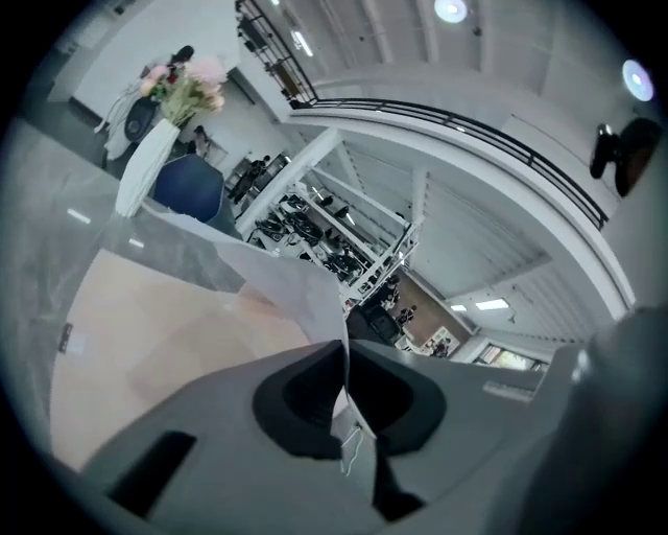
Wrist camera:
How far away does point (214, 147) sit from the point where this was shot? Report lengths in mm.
approx. 3055 mm
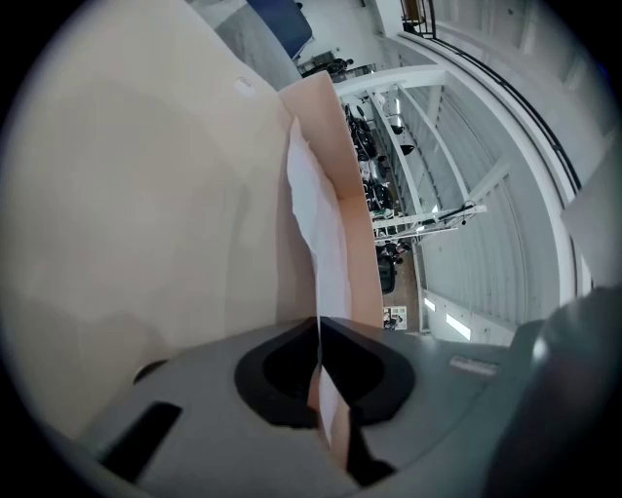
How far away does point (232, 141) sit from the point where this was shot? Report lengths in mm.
approx. 73 mm
